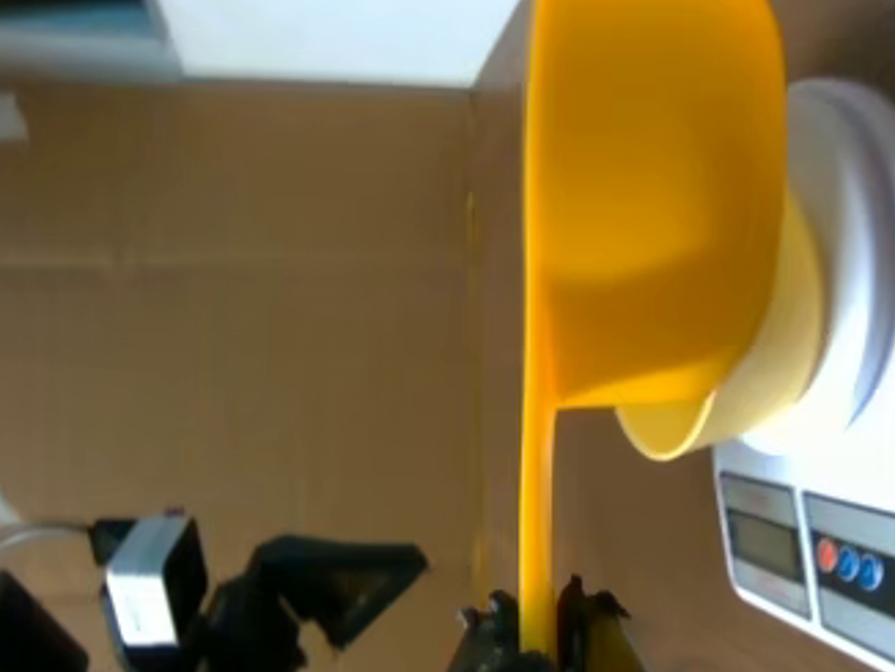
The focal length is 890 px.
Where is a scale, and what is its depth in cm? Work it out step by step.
Position in the image: (838, 478)
Edge pixels: (816, 80), (852, 658)
Size in the image = sqrt((852 - 816)^2 + (658 - 80)^2) = 579 px
True size: about 21.6 cm
Depth = focal length * true size / size in the image = 890 * 21.6 / 579 = 33.2 cm
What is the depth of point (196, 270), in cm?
105.3
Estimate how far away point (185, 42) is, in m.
0.993
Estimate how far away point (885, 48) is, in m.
0.332
